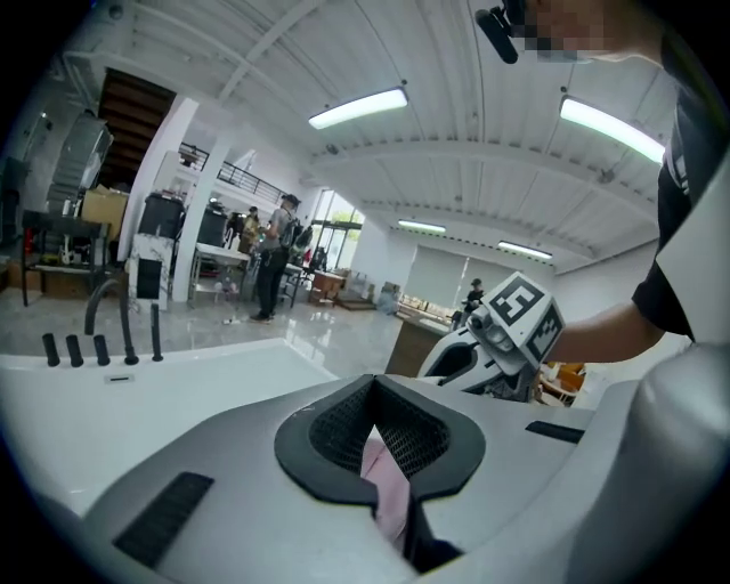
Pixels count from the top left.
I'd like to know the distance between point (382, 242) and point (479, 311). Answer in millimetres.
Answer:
5406 mm
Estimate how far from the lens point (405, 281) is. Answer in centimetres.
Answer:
512.8 cm
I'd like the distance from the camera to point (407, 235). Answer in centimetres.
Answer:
511.3 cm
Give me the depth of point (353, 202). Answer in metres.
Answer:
4.138 m
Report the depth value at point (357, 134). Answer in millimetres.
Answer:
1950 mm
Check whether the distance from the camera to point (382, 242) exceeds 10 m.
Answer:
No
